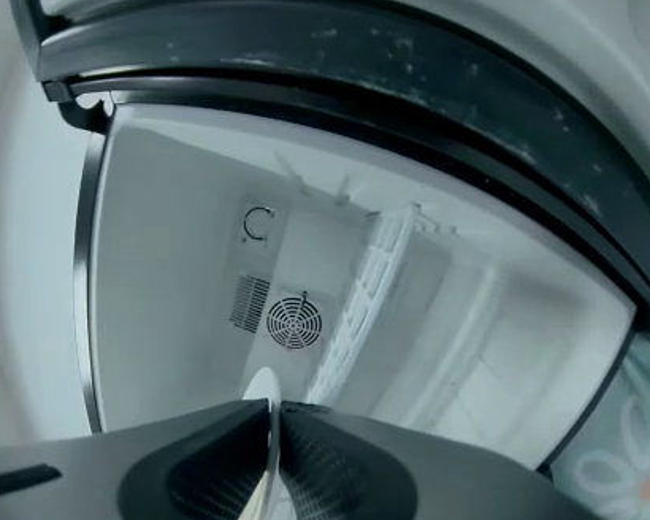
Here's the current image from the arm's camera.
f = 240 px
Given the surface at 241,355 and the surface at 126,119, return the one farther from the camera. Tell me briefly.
It's the surface at 241,355.
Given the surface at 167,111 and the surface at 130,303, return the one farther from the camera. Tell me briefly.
It's the surface at 130,303.
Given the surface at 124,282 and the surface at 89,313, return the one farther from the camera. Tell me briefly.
It's the surface at 124,282.
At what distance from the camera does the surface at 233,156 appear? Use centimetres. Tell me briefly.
It's 15.2 cm away.
